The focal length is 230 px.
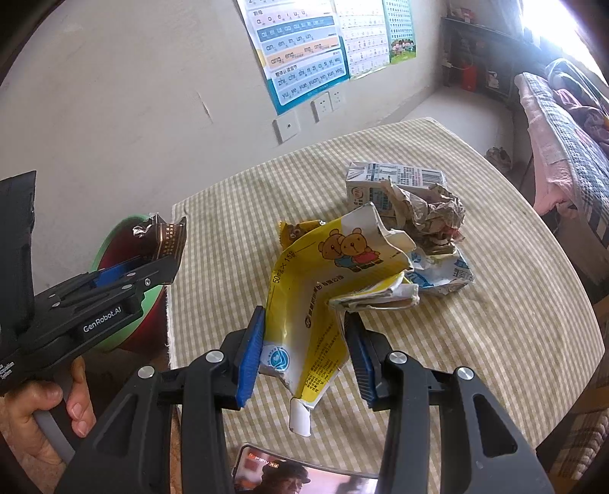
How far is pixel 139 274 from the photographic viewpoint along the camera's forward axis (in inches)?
5.03

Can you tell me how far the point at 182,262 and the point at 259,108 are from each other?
49.3 cm

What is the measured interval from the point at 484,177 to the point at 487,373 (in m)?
0.278

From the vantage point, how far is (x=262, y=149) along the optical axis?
640 mm

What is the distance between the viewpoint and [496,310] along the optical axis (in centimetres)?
17.7

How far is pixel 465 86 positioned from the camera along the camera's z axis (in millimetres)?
1302

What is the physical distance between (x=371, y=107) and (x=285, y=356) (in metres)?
1.149

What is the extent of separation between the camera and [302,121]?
0.685 meters

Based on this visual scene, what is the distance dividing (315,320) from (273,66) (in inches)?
27.03

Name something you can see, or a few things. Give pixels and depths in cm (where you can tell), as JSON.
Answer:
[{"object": "phone", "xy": [301, 475]}, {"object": "checked tablecloth", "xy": [495, 323], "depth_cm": 17.1}]

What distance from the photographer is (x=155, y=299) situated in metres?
0.264

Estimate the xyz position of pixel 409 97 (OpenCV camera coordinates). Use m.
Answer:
(0.644, -0.993, 1.102)

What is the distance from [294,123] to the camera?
66.6 centimetres

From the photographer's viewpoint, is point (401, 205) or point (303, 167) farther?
point (303, 167)

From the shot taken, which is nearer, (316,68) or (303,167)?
(303,167)

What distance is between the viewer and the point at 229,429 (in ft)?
0.572

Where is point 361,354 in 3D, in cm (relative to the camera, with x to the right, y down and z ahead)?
(2.1, 3.7, 8.1)
